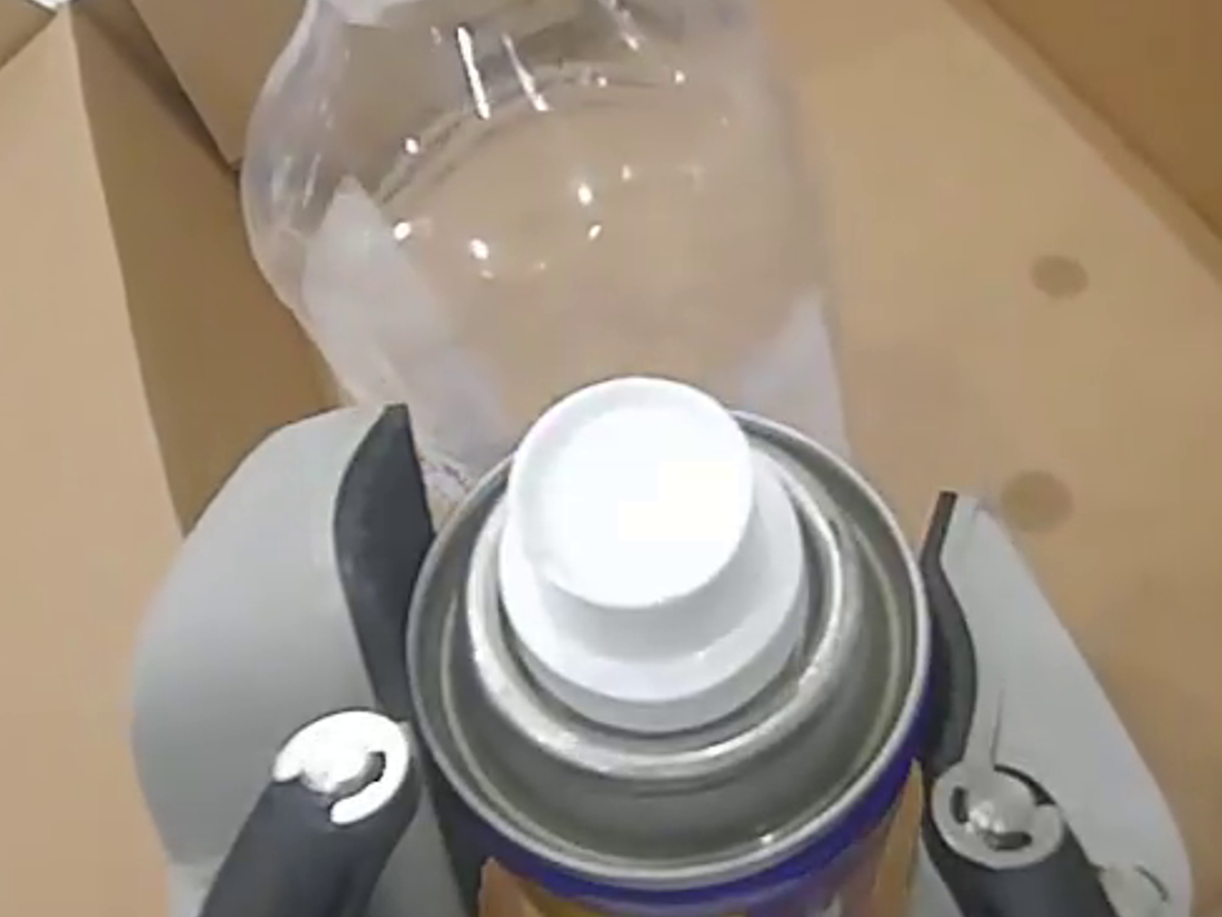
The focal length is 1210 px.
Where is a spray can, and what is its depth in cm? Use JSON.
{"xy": [669, 667], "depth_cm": 9.3}
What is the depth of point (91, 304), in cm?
24.3
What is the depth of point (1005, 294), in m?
0.268
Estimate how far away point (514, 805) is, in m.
0.099
